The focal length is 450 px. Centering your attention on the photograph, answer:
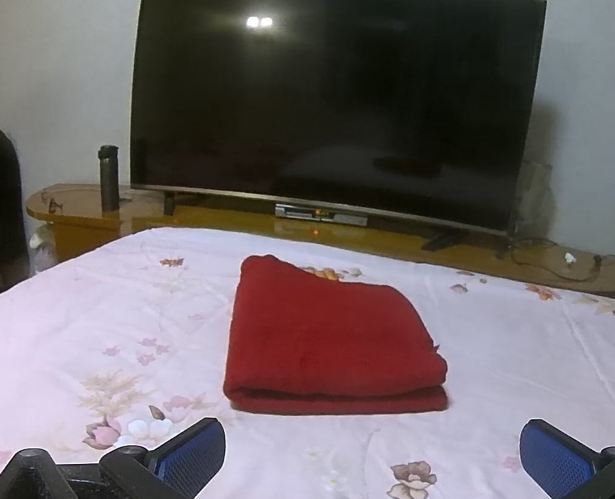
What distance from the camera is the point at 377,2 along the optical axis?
1.114 m

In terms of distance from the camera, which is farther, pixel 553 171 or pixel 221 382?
pixel 553 171

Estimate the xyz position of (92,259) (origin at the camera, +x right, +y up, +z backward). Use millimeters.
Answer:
(-401, -6, -767)

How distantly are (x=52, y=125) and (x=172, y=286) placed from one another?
168.9 cm

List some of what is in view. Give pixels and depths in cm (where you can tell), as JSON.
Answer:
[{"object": "red garment", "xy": [323, 341]}, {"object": "pink floral bedsheet", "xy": [586, 356], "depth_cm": 56.0}, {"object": "large dark TV", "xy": [335, 96], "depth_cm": 122.7}, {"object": "dark flask", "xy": [109, 186], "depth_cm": 146.8}]

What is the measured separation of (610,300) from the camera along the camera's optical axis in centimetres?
77.0

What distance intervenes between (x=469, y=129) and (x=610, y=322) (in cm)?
67.2

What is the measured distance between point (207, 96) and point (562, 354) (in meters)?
1.201

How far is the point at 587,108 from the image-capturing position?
1250 mm

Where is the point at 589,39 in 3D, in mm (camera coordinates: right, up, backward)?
(900, 754, -1177)

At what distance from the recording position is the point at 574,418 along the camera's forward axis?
42.7cm

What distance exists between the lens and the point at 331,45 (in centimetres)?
118.4

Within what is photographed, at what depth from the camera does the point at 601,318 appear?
688mm

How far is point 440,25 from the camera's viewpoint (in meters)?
1.088

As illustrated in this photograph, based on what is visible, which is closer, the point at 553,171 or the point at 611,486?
the point at 611,486

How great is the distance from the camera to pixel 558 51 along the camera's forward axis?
1.227 meters

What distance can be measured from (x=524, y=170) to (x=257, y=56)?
870 millimetres

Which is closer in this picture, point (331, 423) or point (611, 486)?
point (611, 486)
